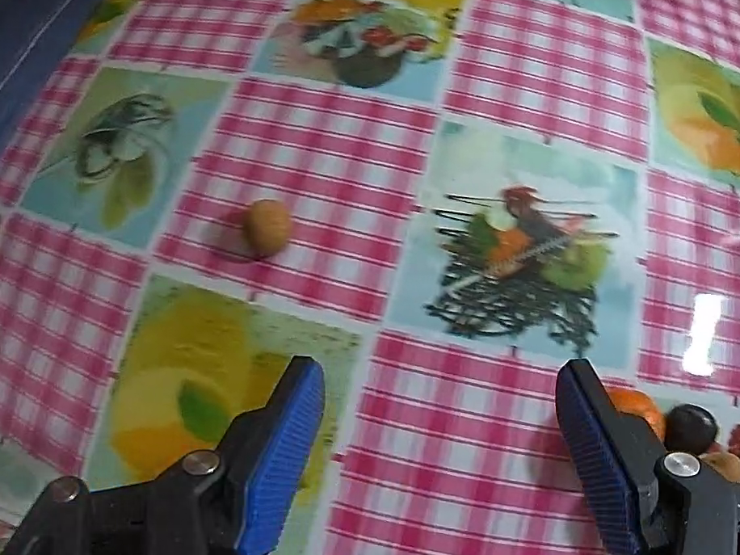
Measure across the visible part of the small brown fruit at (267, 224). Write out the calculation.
Actual span: about 2.6 cm
Endpoints: (267, 199), (267, 256)
Apparent span = 256 - 199 = 57 px
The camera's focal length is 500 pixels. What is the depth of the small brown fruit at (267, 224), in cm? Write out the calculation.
Depth = focal length * actual span / apparent span = 500 * 2.6 / 57 = 22.8 cm
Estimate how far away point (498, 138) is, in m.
0.267
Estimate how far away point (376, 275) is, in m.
0.231
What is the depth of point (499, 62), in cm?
28.9
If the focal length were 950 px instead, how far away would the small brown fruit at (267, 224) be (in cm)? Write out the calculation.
Depth = focal length * actual span / apparent span = 950 * 2.6 / 57 = 43.3 cm
